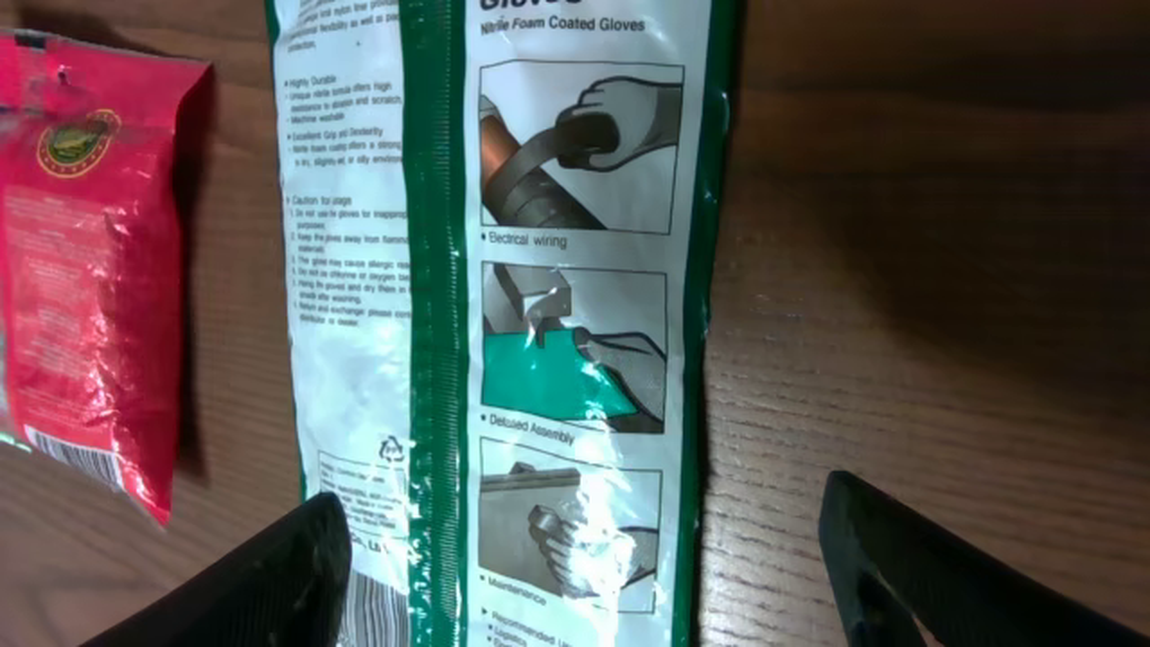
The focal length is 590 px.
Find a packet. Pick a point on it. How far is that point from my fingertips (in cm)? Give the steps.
Where the fingertips would meet: at (568, 535), depth ≈ 9.5 cm
Packet: at (90, 97), depth ≈ 19.1 cm
Ahead = object depth − fingertip depth = 19.1 − 9.5 = 9.6 cm
Right of the fingertips ≈ -15.8 cm
Down from the fingertips ≈ -10.9 cm
Distance = √(ahead² + right² + down²) = √(9.6² + (-15.8)² + (-10.9)²) = 21.5 cm
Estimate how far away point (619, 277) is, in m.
0.135
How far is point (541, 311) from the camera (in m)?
0.140
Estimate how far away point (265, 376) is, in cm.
20.2
